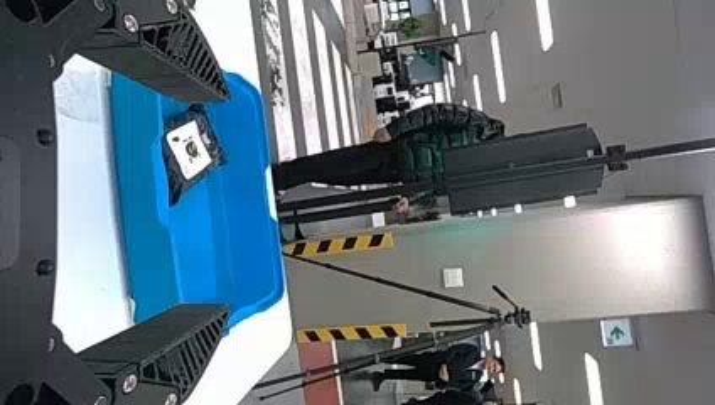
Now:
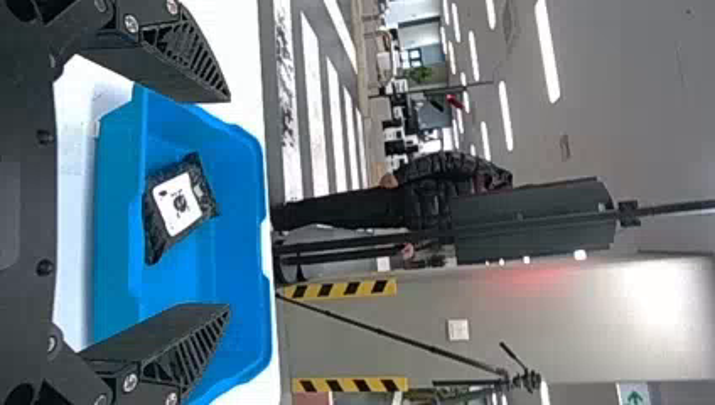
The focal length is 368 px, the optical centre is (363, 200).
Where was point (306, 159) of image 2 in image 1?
[297, 119]
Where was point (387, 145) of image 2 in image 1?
[378, 103]
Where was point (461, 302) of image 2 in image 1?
[455, 252]
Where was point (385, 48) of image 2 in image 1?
[372, 0]
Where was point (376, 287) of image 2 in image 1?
[373, 241]
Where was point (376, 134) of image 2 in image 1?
[367, 91]
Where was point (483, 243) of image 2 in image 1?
[476, 192]
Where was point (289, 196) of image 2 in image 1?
[282, 156]
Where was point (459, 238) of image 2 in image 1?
[453, 189]
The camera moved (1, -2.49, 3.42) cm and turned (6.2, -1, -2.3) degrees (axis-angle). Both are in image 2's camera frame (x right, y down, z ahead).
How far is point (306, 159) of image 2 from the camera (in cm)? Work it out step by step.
Same point in image 1: (297, 119)
Lens distortion: small
Corrected for the turn = (297, 119) rotated by (-6.2, 1, 2.3) degrees = (307, 158)
Disparity in x = 307 - 306 = 1 px, too small to triangulate
Depth by eye ~ 339.7 cm
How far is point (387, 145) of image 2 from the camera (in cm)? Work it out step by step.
Same point in image 1: (378, 103)
Lens distortion: small
Corrected for the turn = (378, 103) rotated by (-6.2, 1, 2.3) degrees = (387, 145)
Disparity in x = 387 - 387 = 0 px, too small to triangulate
Depth by eye ~ 745.3 cm
